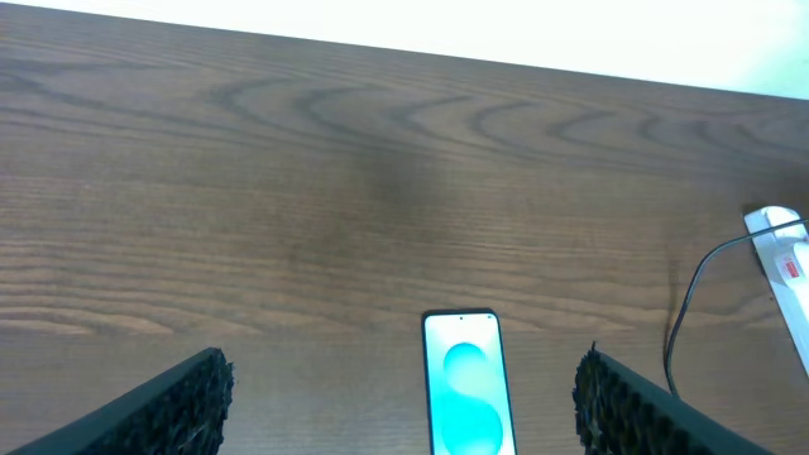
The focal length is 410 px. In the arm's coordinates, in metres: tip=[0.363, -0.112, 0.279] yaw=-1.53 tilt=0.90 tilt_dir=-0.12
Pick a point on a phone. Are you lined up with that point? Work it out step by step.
Phone: pixel (464, 362)
Spot straight below the gripper: (336, 403)
Error right in the picture ~ 0.115 m
Error up in the picture ~ 0.037 m
Picture right, in the arm's axes = (cos(yaw), sin(yaw)) = (cos(-1.53), sin(-1.53)) = (0.041, -0.999)
Picture up, in the arm's axes = (-sin(yaw), cos(yaw)) = (0.999, 0.041)
Move = error right * picture right + error up * picture up = 0.115 * (0.041, -0.999) + 0.037 * (0.999, 0.041) = (0.042, -0.113) m
New position = tip + move = (0.363, -0.112) + (0.042, -0.113) = (0.405, -0.225) m
Distance to move = sqrt(0.042**2 + (-0.113)**2) = 0.121 m
Lined up (within 0.02 m)? 0.121 >= 0.02, so no
